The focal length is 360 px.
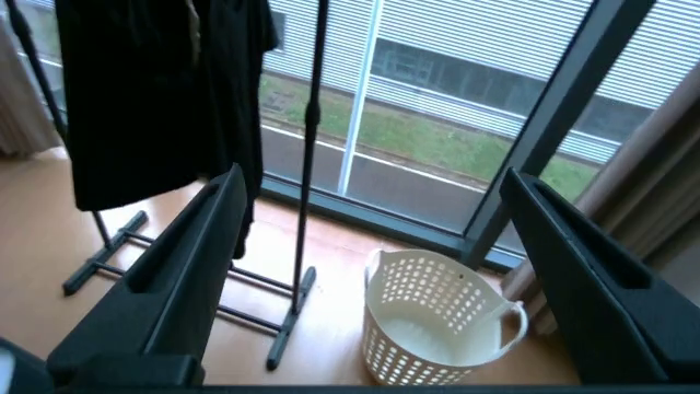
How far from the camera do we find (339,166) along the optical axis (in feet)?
5.197

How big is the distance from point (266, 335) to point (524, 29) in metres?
1.264

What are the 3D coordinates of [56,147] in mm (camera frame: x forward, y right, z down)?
(1568, -1310, -227)

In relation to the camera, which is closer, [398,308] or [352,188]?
[398,308]

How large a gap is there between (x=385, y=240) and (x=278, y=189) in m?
0.526

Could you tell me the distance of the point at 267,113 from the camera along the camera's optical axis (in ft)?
4.775

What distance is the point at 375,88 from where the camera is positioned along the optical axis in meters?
1.305

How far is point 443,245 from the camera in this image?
1.493 meters

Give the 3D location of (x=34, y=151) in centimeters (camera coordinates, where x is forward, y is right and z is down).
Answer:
(152.3, -136.8, -20.1)

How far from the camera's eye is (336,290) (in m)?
1.302

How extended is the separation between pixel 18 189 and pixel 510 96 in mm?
1901

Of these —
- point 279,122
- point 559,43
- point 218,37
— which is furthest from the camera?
point 279,122

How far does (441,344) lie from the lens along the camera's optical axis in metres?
1.097

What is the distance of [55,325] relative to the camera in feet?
3.437

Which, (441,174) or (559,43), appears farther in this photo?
(441,174)

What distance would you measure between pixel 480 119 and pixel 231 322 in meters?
1.133

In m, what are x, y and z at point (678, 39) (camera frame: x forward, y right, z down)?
(0.843, 0.795, -0.380)

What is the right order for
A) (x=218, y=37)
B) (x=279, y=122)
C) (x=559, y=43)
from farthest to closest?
(x=279, y=122) > (x=559, y=43) > (x=218, y=37)

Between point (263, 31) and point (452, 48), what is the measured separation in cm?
77.1

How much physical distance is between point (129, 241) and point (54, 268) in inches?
9.11

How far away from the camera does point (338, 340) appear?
1.168 m

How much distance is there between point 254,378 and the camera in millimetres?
1047
